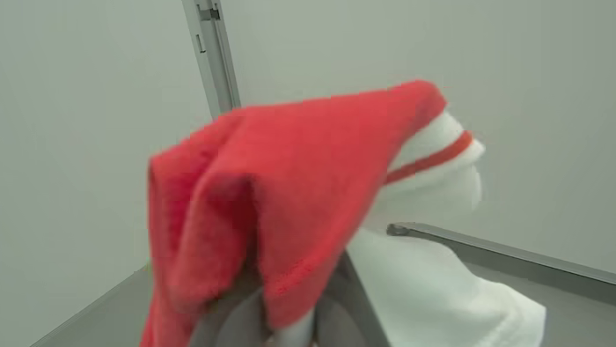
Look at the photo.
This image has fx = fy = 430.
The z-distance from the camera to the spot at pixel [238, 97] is 990 mm.
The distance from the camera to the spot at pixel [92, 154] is 721 mm.
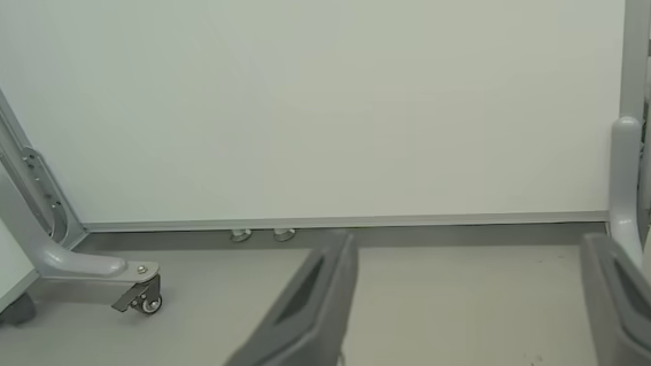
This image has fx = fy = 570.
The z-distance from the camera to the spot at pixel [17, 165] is 1054 mm.
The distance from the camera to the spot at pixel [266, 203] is 991 mm.
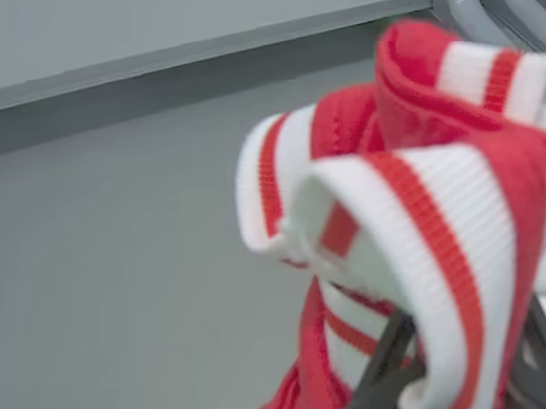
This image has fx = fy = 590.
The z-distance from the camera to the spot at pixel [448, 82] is 80 mm.
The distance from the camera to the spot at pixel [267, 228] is 106 mm.
